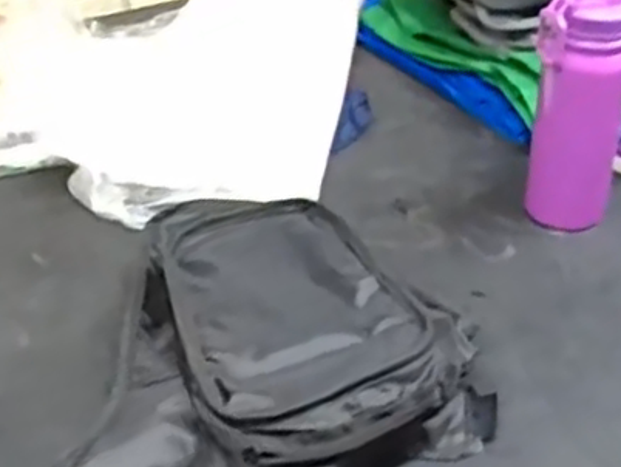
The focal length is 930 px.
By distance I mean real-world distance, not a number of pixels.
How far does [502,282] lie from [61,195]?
43.1cm

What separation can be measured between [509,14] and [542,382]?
50.9 cm

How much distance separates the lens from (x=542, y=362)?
28.12 inches

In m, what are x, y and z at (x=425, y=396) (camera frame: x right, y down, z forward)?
(0.077, 0.108, 0.605)

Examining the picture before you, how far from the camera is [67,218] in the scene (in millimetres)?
897

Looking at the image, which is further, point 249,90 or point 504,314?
point 249,90

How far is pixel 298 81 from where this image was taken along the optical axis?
1.066 metres

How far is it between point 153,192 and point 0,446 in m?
0.312

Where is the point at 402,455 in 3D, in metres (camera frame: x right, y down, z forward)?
(0.065, 0.157, 0.644)

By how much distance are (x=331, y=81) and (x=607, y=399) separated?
1.719 ft

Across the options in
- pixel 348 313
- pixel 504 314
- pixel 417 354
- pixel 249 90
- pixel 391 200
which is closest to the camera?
pixel 417 354

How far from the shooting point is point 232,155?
3.150 ft

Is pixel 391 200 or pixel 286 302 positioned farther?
pixel 391 200

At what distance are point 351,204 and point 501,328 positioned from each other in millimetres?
222

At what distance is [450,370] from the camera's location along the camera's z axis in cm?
61.9

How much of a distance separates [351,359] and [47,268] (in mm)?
330

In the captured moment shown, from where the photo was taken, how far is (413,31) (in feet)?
3.791

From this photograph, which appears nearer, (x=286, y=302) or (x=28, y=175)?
(x=286, y=302)

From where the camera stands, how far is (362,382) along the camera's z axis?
0.603m

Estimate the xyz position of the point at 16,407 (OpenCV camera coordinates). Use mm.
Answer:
(-213, 129, 706)

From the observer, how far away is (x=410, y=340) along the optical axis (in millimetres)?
635

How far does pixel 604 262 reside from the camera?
81.6 centimetres

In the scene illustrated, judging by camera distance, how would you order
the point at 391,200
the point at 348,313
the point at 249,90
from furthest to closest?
the point at 249,90
the point at 391,200
the point at 348,313
